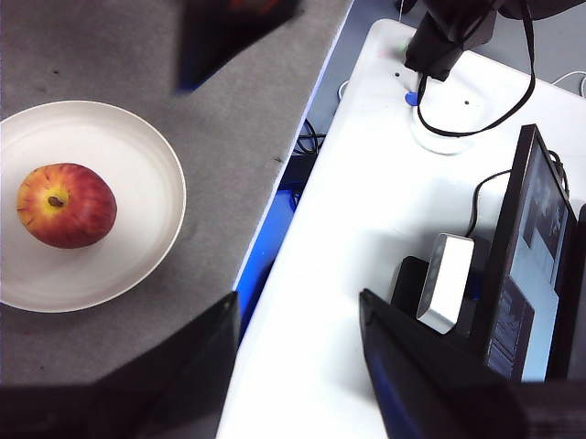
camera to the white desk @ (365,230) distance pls 17.6in.
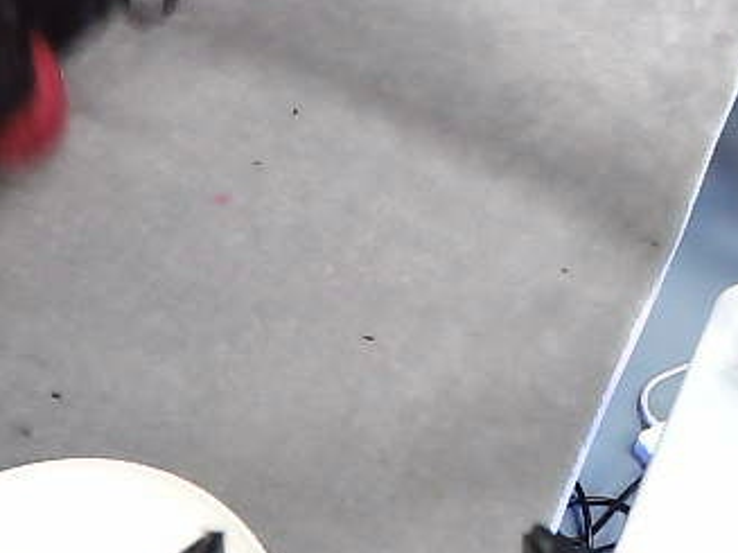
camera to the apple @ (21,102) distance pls 22.7in.
